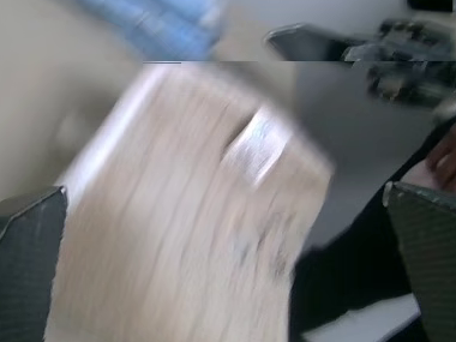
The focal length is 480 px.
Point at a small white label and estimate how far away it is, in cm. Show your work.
Location: (257, 148)
Edges: (241, 132), (277, 161)
Apparent span = √((277 - 241)² + (161 - 132)²) = 46 px
Real span ≈ 2.5 cm
Depth = focal length · real span / apparent span = 480 · 2.5 / 46 = 26.1 cm
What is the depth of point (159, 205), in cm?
21.3
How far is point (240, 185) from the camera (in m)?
0.242
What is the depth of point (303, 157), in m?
0.262
